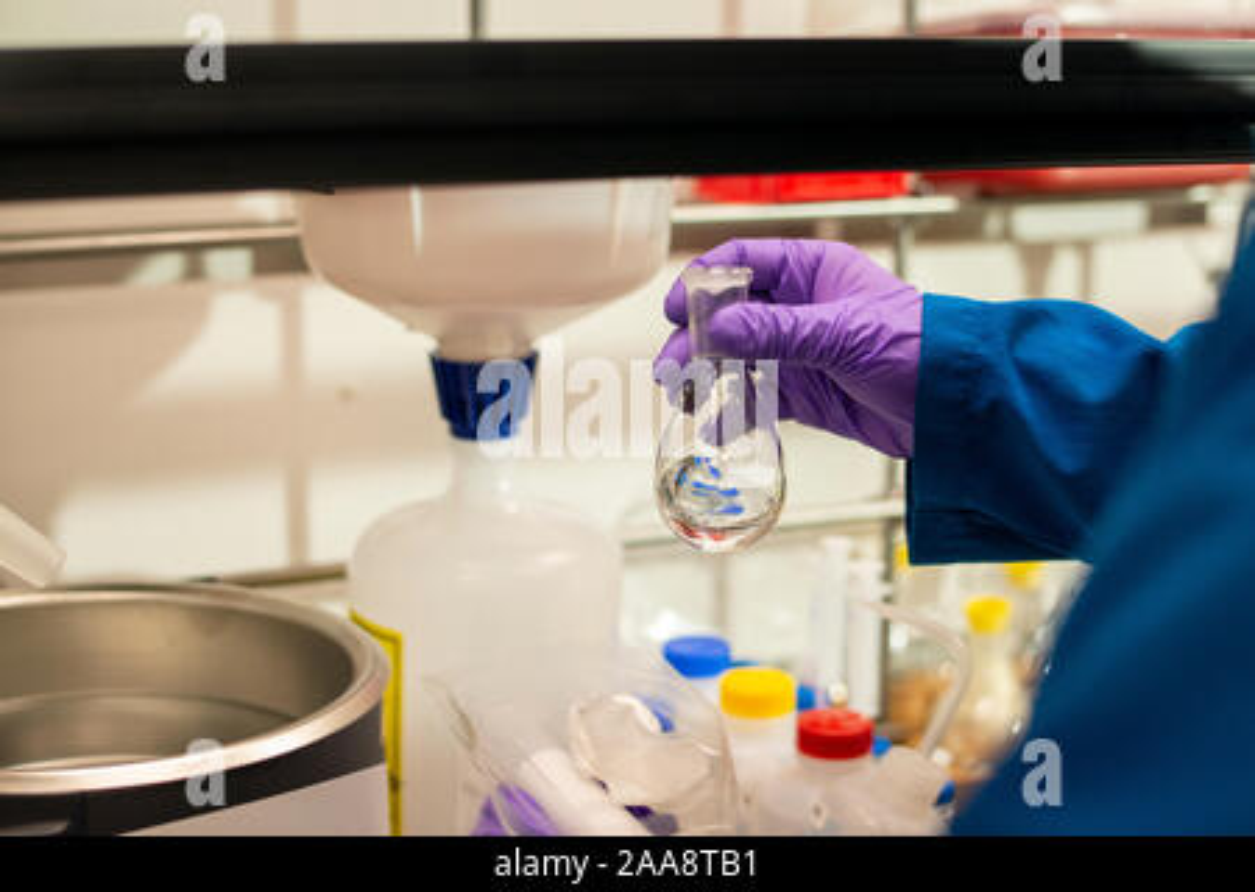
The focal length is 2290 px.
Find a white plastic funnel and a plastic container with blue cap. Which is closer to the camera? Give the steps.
White plastic funnel: pixel (489, 255), depth ~ 126.5 cm
Plastic container with blue cap: pixel (472, 583), depth ~ 145.9 cm
Compare the depths: 126.5 < 145.9
Closer to the camera: white plastic funnel
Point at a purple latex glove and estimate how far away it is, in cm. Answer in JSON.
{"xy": [821, 335], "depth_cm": 120.1}
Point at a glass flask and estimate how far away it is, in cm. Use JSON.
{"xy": [720, 433], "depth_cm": 101.5}
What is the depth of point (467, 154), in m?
0.819
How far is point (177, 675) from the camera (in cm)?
141.5
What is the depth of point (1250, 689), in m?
0.710
